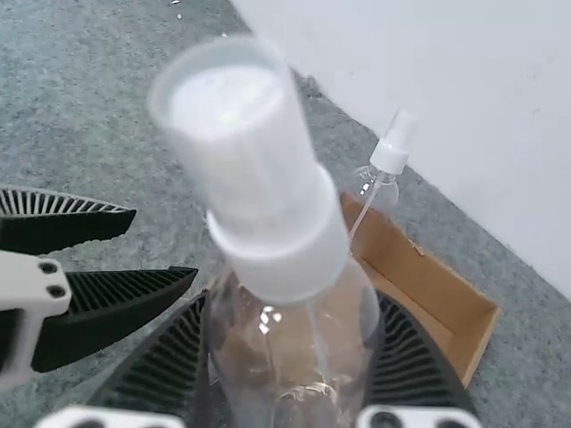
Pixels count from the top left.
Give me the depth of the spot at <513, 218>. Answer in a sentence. By my estimate, the spot at <513, 218> is 422 mm from the camera.
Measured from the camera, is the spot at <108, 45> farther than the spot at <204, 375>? Yes
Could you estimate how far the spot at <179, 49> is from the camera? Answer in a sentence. The distance between the camera and the spot at <179, 49> comes out to 520 mm.
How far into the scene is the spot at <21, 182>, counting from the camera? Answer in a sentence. Along the camera's viewing axis, the spot at <21, 182> is 316 mm out.
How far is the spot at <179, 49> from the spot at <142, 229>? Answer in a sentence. Measured point to point, the spot at <179, 49> and the spot at <142, 229> are 303 mm apart.
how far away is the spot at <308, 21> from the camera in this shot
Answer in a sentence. In this image, the depth of the spot at <308, 21> is roughly 527 mm.
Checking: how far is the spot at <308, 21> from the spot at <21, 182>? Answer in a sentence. The spot at <21, 182> lies at a distance from the spot at <308, 21> of about 386 mm.
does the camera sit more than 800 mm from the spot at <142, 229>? No
